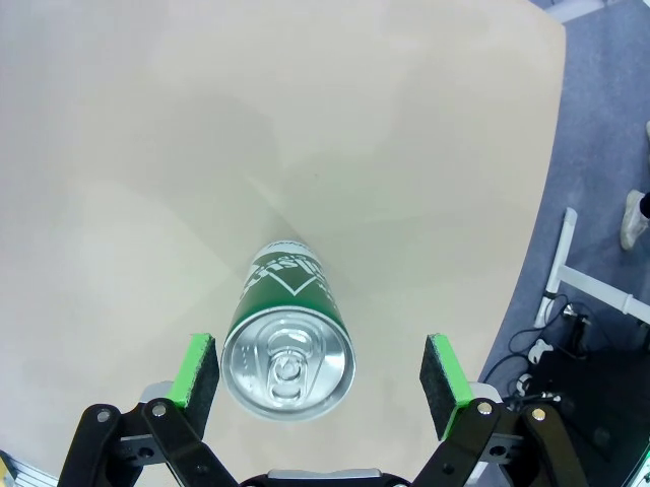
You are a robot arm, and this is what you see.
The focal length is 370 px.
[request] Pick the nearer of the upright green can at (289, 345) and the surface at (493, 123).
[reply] the upright green can at (289, 345)
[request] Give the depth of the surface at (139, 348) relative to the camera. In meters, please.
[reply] 0.264 meters
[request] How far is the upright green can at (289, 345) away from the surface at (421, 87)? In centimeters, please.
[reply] 21.1 centimeters
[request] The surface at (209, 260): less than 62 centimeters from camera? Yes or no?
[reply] yes
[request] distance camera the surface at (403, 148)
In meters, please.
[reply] 0.256 meters
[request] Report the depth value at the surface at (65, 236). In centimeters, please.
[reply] 23.8 centimeters
